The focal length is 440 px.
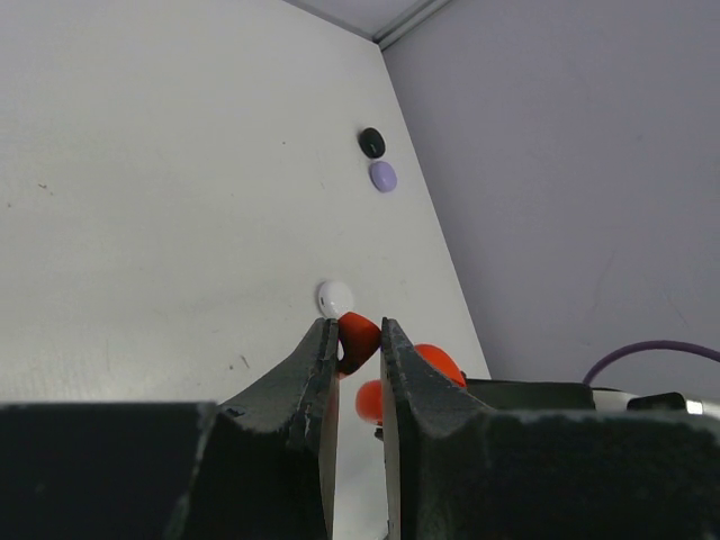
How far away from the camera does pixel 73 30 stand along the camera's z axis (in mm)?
380

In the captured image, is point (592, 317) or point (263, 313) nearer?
point (263, 313)

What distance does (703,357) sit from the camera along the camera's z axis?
2.112 ft

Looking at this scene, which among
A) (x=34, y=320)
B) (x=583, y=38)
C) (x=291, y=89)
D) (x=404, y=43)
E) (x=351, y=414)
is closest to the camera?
(x=34, y=320)

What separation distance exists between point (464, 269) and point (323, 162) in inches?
14.70

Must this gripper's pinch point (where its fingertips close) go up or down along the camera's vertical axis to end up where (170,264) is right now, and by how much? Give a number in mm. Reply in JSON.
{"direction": "up", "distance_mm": 26}

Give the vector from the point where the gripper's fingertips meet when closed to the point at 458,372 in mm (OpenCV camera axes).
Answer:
(50, 32, 75)

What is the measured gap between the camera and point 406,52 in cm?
84.3

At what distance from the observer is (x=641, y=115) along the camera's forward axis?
64.2 cm

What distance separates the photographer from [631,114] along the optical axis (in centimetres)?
64.9

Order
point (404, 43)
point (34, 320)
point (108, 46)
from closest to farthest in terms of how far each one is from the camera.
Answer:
1. point (34, 320)
2. point (108, 46)
3. point (404, 43)

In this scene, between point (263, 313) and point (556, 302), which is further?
point (556, 302)

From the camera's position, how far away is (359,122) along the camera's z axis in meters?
0.697

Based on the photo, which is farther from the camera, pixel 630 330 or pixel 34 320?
pixel 630 330

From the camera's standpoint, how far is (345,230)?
0.591m

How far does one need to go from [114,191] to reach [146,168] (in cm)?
4.2

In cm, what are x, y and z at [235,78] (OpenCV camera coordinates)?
(-14.7, -23.1, 51.5)

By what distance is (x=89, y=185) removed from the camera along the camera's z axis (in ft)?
1.163

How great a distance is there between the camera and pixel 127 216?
1.217 feet

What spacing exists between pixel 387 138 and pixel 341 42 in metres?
0.174

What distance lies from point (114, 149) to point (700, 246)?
74.5 centimetres

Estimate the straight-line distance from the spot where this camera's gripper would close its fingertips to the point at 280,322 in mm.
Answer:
328

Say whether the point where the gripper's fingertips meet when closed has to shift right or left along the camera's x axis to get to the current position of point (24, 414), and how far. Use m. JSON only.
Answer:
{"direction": "left", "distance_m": 0.026}

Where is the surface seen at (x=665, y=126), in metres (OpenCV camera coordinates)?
(0.439, -0.213, 0.627)

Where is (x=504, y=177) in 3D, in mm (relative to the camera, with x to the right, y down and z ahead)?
(252, -170, 770)

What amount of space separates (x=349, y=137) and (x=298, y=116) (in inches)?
4.00

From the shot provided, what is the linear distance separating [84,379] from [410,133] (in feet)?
2.337
